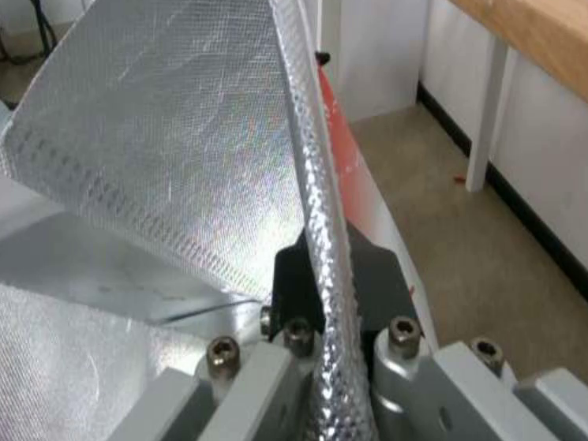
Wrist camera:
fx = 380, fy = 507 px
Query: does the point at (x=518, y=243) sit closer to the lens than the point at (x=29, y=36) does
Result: Yes.
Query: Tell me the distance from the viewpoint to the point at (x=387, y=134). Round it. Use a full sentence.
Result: The picture puts the point at (x=387, y=134) at a depth of 1.48 m.
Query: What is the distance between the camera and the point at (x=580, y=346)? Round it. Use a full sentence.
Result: The point at (x=580, y=346) appears at a camera distance of 0.89 m.
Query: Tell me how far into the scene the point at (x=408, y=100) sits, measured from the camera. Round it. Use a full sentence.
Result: The range from the camera to the point at (x=408, y=100) is 1.61 m.
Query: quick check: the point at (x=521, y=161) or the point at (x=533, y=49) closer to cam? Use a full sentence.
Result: Looking at the point at (x=521, y=161) and the point at (x=533, y=49), the camera sits closer to the point at (x=533, y=49).
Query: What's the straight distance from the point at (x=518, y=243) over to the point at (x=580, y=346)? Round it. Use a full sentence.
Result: Going straight from the point at (x=518, y=243) to the point at (x=580, y=346) covers 0.27 m.
